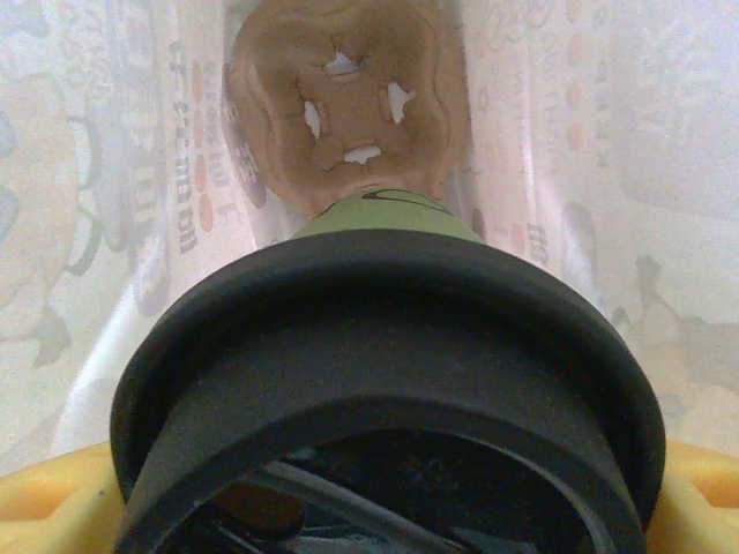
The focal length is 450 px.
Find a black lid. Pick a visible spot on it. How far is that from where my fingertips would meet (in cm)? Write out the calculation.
Where the fingertips would meet: pixel (378, 448), depth ≈ 9.3 cm
Black lid: pixel (325, 339), depth ≈ 5.5 cm
Ahead = object depth - fingertip depth = 5.5 - 9.3 = -3.8 cm
Right of the fingertips ≈ -0.7 cm
Down from the fingertips ≈ -2.8 cm
Distance = √(ahead² + right² + down²) = √((-3.8)² + (-0.7)² + (-2.8)²) = 4.8 cm
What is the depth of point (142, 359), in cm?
6.2
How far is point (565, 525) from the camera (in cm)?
6.5
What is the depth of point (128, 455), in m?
0.075
